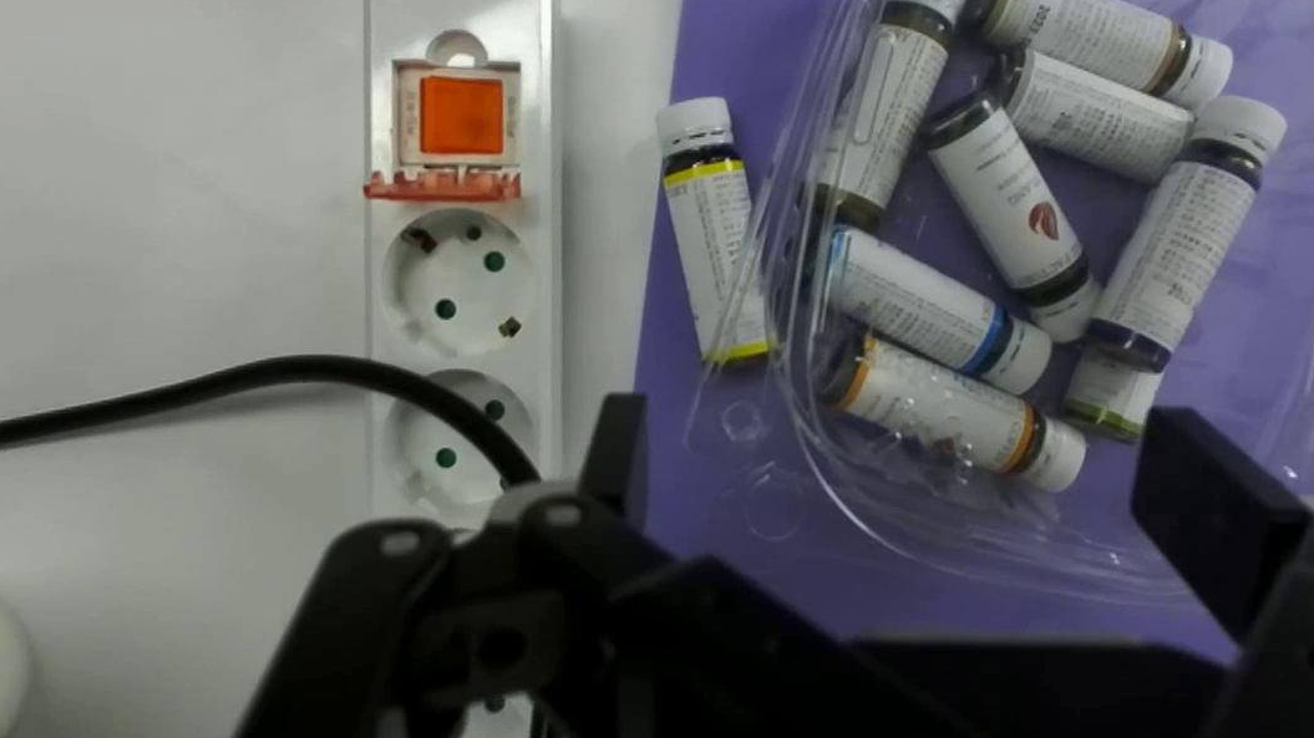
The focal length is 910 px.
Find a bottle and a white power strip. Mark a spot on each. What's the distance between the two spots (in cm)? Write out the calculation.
Bottle: pixel (1200, 202), depth ≈ 25.0 cm
White power strip: pixel (463, 74), depth ≈ 24.3 cm
Gap across the image ≈ 20.2 cm
Depth gap = 25.0 - 24.3 = 0.7 cm
Distance = √(gap across the image² + depth gap²) = √(20.2² + 0.7²) = 20.2 cm
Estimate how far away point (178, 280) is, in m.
0.272
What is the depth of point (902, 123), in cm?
26.4
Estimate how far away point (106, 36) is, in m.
0.267
